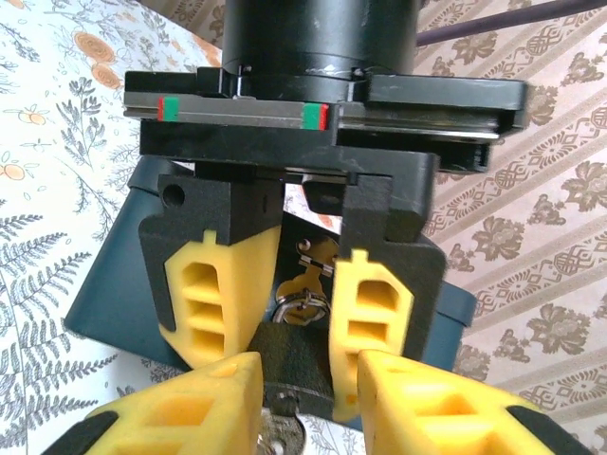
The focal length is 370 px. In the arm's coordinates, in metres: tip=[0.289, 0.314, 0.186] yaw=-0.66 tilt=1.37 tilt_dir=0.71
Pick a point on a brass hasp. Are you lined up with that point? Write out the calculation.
Brass hasp: at (321, 257)
Where the gripper would land if lowered vertically: below the image
Error right in the image ~ 0.019 m
Error up in the image ~ 0.062 m
Image right, in the arm's axes = (cos(yaw), sin(yaw)) = (cos(-0.66), sin(-0.66)) = (0.790, -0.613)
Image up, in the arm's axes = (-sin(yaw), cos(yaw)) = (0.613, 0.790)
Move = error right * image right + error up * image up = 0.019 * (0.790, -0.613) + 0.062 * (0.613, 0.790) = (0.053, 0.037) m
New position = tip + move = (0.289, 0.314) + (0.053, 0.037) = (0.342, 0.351) m
Length of the move = sqrt(0.053**2 + 0.037**2) = 0.065 m
Lined up (within 0.02 m)? 0.065 >= 0.02, so no
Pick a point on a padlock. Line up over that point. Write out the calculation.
Padlock: at (304, 372)
Where the gripper would land if lowered vertically: below the image
Error right in the image ~ 0.013 m
Error up in the image ~ 0.010 m
Image right, in the arm's axes = (cos(yaw), sin(yaw)) = (cos(-0.66), sin(-0.66)) = (0.790, -0.613)
Image up, in the arm's axes = (-sin(yaw), cos(yaw)) = (0.613, 0.790)
Move = error right * image right + error up * image up = 0.013 * (0.790, -0.613) + 0.010 * (0.613, 0.790) = (0.016, 0.000) m
New position = tip + move = (0.289, 0.314) + (0.016, 0.000) = (0.305, 0.314) m
Length of the move = sqrt(0.016**2 + 0.000**2) = 0.016 m
Lined up before the move (within 0.02 m)? 0.016 < 0.02, so yes
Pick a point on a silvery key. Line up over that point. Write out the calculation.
Silvery key: at (277, 434)
Where the gripper would land if lowered vertically: below the image
Error right in the image ~ 0.008 m
Error up in the image ~ -0.008 m, ignoring height (the point only appears above the landing spot because of the viewpoint)
Image right, in the arm's axes = (cos(yaw), sin(yaw)) = (cos(-0.66), sin(-0.66)) = (0.790, -0.613)
Image up, in the arm's axes = (-sin(yaw), cos(yaw)) = (0.613, 0.790)
Move = error right * image right + error up * image up = 0.008 * (0.790, -0.613) + (-0.008) * (0.613, 0.790) = (0.001, -0.011) m
New position = tip + move = (0.289, 0.314) + (0.001, -0.011) = (0.290, 0.303) m
Length of the move = sqrt(0.001**2 + (-0.011)**2) = 0.011 m
Lined up before the move (within 0.02 m)? 0.011 < 0.02, so yes
